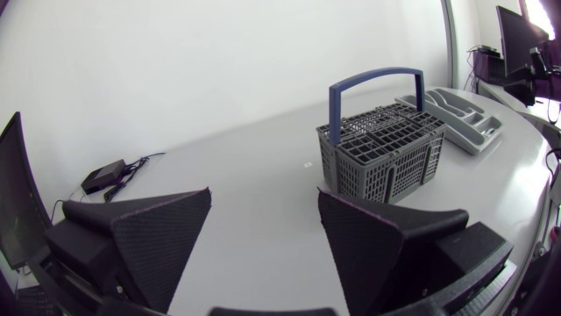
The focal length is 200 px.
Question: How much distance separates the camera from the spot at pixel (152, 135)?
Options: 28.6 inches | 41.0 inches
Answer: 28.6 inches

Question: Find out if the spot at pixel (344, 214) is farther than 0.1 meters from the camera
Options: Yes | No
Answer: No

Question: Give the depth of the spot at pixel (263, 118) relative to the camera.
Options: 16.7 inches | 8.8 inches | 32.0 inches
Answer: 32.0 inches

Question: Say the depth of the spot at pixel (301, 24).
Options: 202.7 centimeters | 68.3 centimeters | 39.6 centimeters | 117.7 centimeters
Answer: 68.3 centimeters

